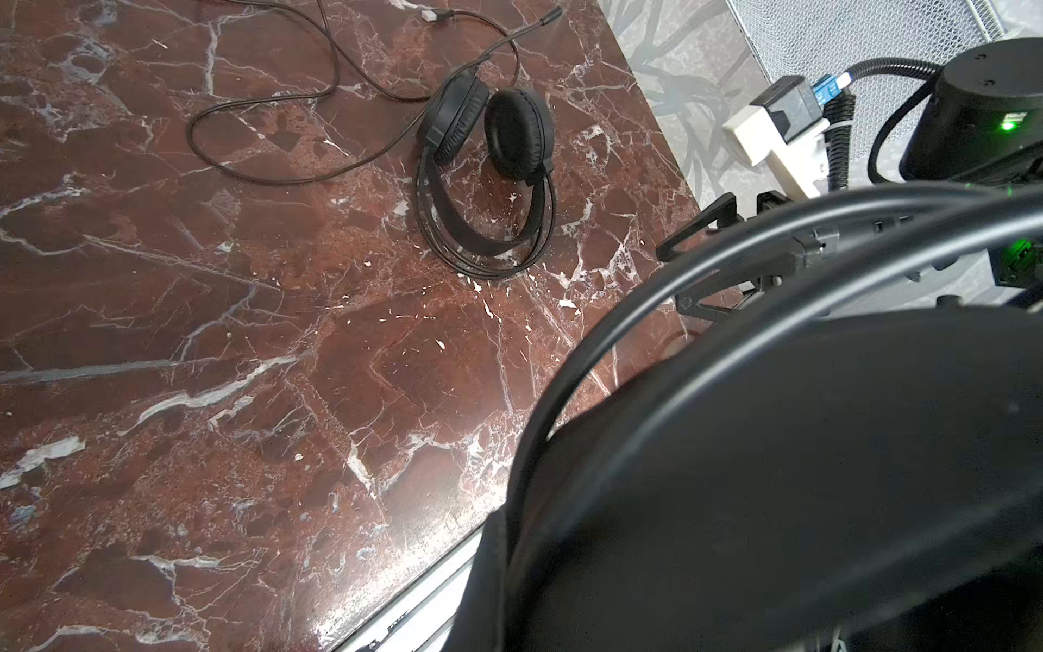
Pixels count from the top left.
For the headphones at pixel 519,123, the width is 17.1 centimetres.
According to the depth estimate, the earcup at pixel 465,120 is 39.8 centimetres from the camera.
